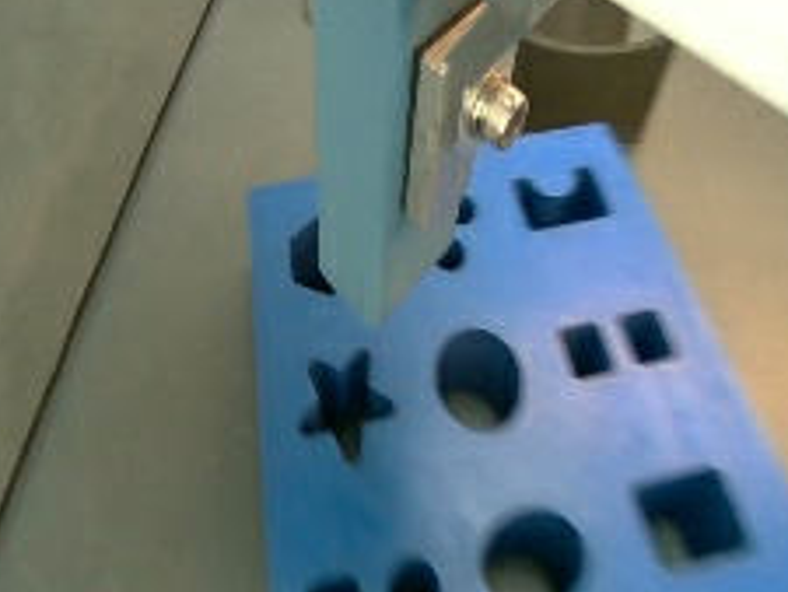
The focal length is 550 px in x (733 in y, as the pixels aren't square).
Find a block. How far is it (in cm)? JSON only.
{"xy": [544, 478], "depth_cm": 24.3}
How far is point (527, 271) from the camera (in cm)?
29.6
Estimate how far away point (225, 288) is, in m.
0.36
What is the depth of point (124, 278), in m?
0.36
